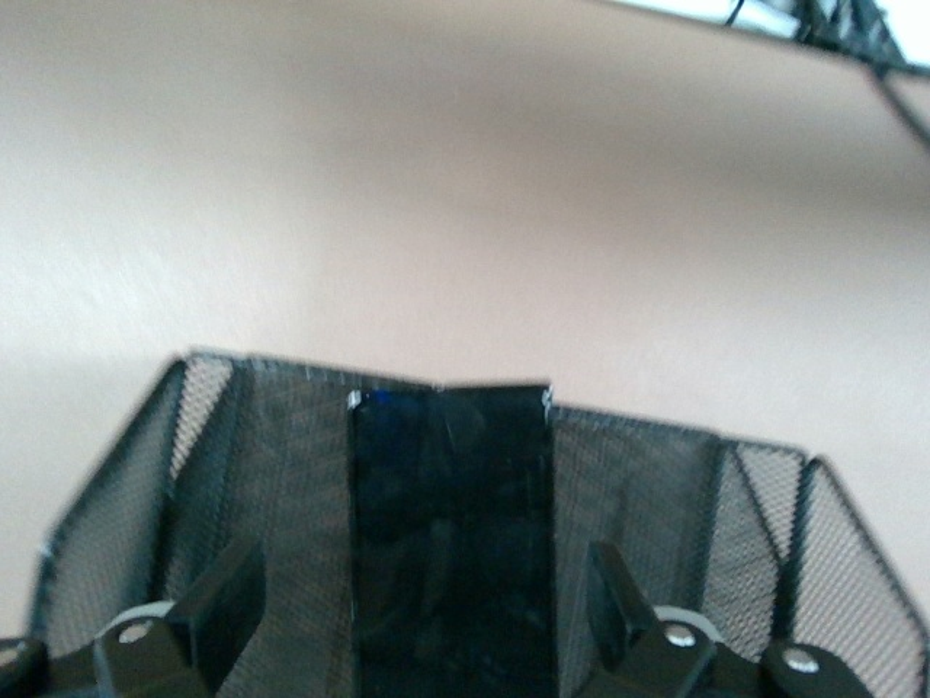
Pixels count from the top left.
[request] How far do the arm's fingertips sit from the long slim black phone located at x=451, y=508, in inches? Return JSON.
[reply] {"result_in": 1.0}
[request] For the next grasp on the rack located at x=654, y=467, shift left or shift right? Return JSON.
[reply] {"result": "right"}
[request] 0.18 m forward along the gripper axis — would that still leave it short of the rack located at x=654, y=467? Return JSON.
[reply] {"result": false}
